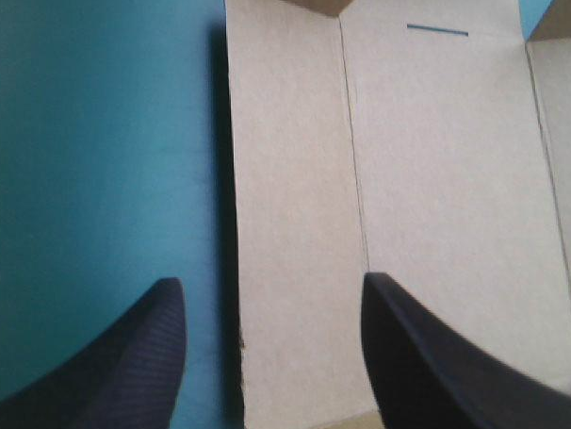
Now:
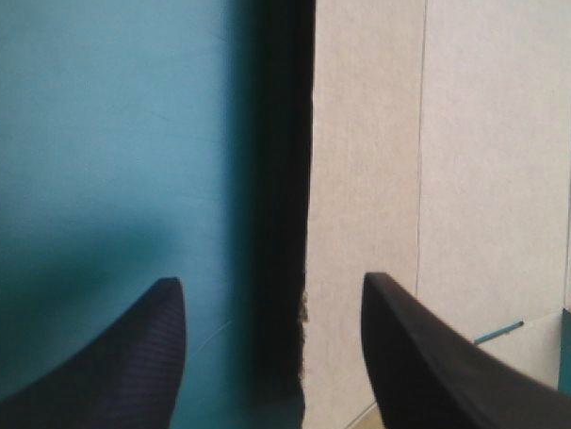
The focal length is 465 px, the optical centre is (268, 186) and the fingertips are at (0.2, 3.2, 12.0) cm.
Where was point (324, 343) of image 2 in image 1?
[262, 365]
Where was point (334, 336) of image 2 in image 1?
[272, 361]
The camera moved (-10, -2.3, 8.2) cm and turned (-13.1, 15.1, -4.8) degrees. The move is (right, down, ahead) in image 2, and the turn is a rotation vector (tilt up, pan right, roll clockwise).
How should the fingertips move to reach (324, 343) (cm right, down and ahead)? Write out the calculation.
Same point in image 1: (262, 365)
Lens distortion: small
Without the rotation = (262, 365) rotated by (13.1, -15.1, 4.8) degrees = (129, 249)
Disparity in x = 129 − 324 = -195 px
Pixels from centre = 129 − 268 = -139 px
Depth = (focal length × move right − pixels from centre × move ahead) / disparity = (465 × (-10) − (-139) × 8.2) / (-195) = (-4650 − (-1139.8)) / (-195) = -3510.2 / (-195) = 18.0 cm
Right of the camera = (x − centre x) × depth / focal length = (324 − 268) × 18.0 / 465 = 2.2 cm
Down from the camera = (y − centre y) × depth / focal length = (343 − 186) × 18.0 / 465 = 6.1 cm
Offset = (right, down, depth) − fingertips = (2.2, 6.1, 18.0) − (0.2, 3.2, 12.0) = (2.0, 2.9, 6.0) cm
If I closed now, would that point be between the fingertips? no
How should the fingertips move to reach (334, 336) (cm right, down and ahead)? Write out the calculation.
Same point in image 1: (272, 361)
Lens distortion: small
Without the rotation = (272, 361) rotated by (13.1, -15.1, 4.8) degrees = (140, 246)
Disparity in x = 140 − 334 = -194 px
Pixels from centre = 140 − 268 = -128 px
Depth = (focal length × move right − pixels from centre × move ahead) / disparity = (465 × (-10) − (-128) × 8.2) / (-194) = (-4650 − (-1049.6)) / (-194) = -3600.4 / (-194) = 18.6 cm
Right of the camera = (x − centre x) × depth / focal length = (334 − 268) × 18.6 / 465 = 2.6 cm
Down from the camera = (y − centre y) × depth / focal length = (336 − 186) × 18.6 / 465 = 6.0 cm
Offset = (right, down, depth) − fingertips = (2.6, 6.0, 18.6) − (0.2, 3.2, 12.0) = (2.4, 2.8, 6.6) cm
If I closed now, would that point be between the fingertips? no
